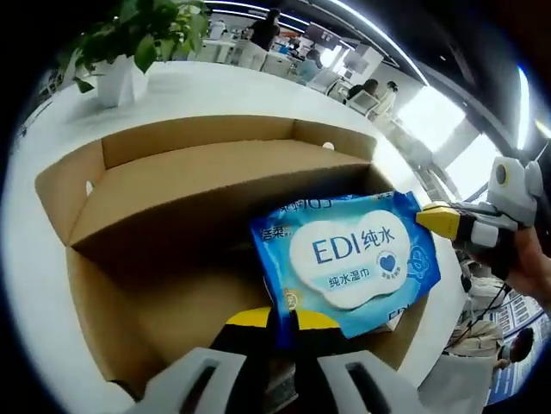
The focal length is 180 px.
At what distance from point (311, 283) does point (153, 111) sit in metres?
0.386

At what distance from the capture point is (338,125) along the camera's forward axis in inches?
20.80

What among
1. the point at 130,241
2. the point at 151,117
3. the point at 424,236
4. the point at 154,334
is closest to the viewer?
the point at 130,241

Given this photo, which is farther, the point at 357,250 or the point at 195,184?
the point at 357,250

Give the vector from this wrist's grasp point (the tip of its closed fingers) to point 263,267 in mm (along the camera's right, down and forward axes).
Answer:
(-12, -19, 1)

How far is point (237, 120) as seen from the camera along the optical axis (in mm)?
215

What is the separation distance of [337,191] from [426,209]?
102 mm

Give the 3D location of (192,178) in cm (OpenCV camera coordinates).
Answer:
(-5.7, -2.8, 10.2)

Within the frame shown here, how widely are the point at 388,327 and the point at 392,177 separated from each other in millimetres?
509

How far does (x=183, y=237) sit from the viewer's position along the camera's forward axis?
110 millimetres

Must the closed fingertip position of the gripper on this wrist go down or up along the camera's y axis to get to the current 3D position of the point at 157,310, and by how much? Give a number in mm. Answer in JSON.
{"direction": "down", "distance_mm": 19}

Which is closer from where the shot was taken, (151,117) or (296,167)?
(296,167)

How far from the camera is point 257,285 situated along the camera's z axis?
0.159 m

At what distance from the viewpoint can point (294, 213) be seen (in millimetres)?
139

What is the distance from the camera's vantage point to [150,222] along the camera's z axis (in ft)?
0.254

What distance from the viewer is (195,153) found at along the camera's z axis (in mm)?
159

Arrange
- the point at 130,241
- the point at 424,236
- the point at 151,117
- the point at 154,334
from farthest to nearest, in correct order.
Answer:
the point at 151,117 > the point at 424,236 > the point at 154,334 > the point at 130,241

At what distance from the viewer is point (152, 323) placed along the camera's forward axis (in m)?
0.100

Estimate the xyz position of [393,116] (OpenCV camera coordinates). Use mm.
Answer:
(2470, -2412, 3015)

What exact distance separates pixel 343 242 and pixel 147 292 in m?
0.166

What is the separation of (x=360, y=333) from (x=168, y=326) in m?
0.149

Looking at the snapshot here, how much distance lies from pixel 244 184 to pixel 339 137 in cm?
19.7

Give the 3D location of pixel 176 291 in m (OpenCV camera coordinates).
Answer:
(-0.089, 0.056, 0.124)

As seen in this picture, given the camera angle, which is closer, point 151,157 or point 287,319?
point 287,319

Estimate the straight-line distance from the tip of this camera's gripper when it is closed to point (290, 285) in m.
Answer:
0.015

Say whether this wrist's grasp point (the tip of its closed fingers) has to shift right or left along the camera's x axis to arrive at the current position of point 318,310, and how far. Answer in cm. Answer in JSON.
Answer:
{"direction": "right", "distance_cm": 2.6}

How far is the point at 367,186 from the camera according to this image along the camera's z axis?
21.6 cm
